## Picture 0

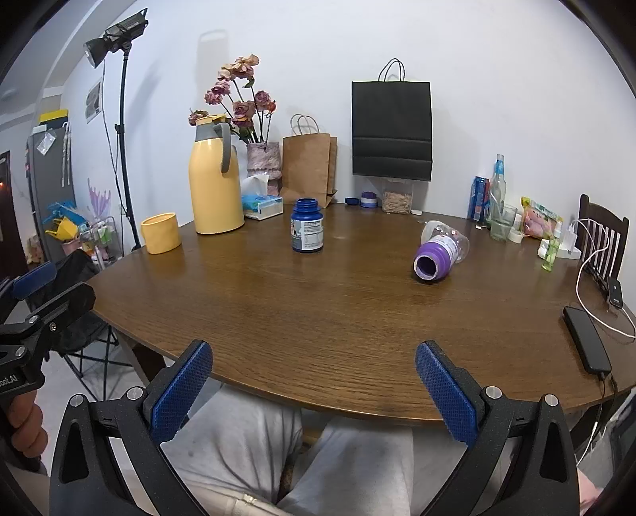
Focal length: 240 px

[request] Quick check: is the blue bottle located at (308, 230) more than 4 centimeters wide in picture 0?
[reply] Yes.
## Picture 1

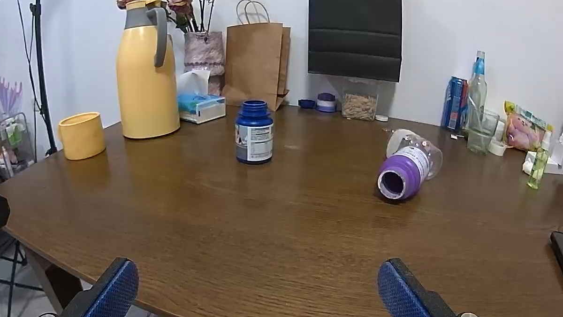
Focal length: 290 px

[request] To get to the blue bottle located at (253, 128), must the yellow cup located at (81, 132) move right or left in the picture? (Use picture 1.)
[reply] Right.
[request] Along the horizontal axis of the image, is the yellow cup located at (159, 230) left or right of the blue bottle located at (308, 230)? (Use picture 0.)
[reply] Left.
